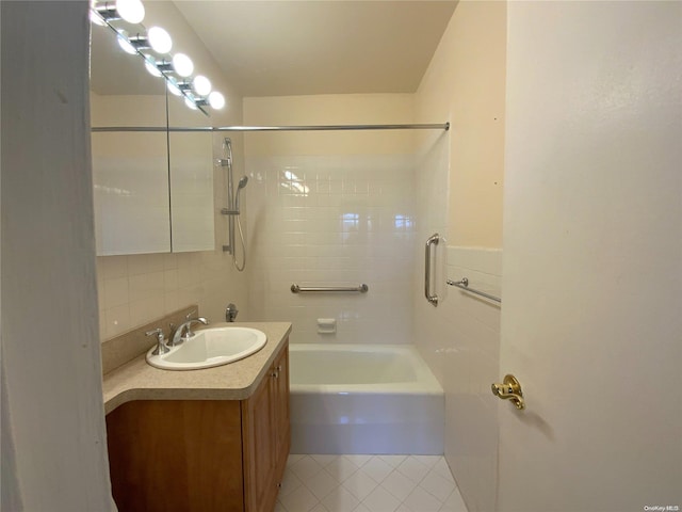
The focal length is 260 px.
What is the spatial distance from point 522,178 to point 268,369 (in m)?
1.10

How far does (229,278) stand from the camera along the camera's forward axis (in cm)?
206

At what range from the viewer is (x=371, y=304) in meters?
2.40

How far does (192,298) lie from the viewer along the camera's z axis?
155 cm

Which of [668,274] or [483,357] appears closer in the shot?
[668,274]

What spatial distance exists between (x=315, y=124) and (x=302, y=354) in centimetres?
204

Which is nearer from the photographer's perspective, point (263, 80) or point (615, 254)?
point (615, 254)

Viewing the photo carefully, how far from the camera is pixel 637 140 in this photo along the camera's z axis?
370mm

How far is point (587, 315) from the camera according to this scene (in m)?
0.45

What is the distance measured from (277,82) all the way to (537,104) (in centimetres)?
214

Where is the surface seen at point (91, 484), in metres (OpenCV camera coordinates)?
(-0.24, 0.22, 0.25)

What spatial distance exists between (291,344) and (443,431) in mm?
1359

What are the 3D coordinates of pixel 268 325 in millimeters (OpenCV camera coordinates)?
(-416, 398, 1504)

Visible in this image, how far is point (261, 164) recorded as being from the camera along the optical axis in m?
2.38

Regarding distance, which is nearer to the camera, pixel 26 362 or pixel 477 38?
pixel 26 362

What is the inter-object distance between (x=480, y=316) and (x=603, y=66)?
981 mm

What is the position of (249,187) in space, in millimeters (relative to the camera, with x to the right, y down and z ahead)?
(-822, -620, 2381)

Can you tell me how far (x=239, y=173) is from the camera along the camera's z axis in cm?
226

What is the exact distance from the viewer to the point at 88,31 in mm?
222

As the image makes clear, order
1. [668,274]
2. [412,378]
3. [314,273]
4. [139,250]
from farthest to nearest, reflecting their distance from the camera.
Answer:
[314,273] > [412,378] > [139,250] > [668,274]

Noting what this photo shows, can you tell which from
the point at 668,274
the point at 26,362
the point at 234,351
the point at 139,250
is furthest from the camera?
the point at 234,351

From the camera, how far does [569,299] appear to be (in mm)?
485

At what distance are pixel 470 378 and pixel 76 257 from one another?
1.49 metres
